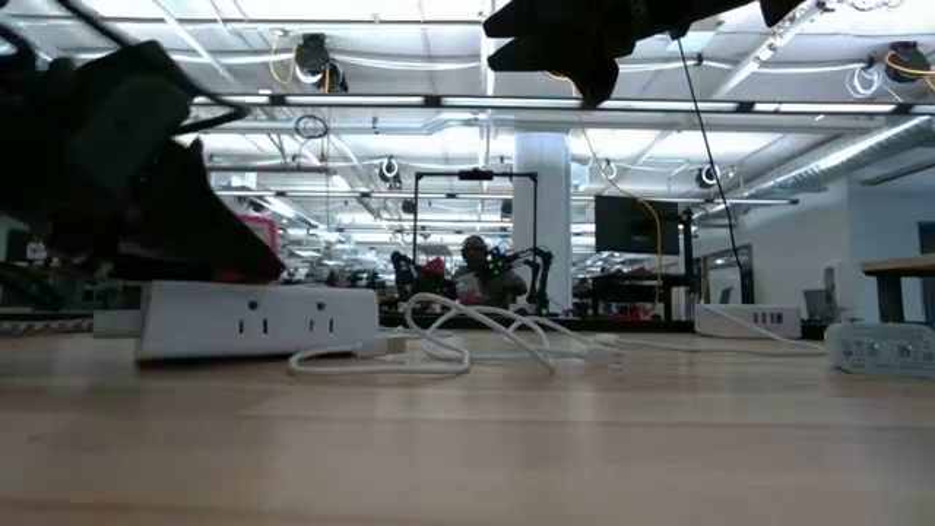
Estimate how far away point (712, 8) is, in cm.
33.5
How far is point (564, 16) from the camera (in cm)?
30.6
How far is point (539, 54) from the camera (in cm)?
37.1
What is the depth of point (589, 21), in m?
0.308
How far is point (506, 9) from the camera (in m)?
0.324
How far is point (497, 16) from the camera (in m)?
0.326
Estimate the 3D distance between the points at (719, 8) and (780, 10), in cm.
4.2
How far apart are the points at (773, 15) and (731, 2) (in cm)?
3.7
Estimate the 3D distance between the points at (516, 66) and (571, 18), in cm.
6.9
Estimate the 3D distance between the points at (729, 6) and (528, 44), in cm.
14.4
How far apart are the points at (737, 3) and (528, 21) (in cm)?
15.4
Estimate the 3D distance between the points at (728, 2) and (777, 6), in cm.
3.7
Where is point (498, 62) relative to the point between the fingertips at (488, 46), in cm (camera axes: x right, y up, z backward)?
0.9, -0.4, -1.9
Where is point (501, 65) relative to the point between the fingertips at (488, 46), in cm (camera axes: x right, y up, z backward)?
1.1, -0.7, -1.8
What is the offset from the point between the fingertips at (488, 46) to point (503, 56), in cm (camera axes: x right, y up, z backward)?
1.2, 0.1, -1.9
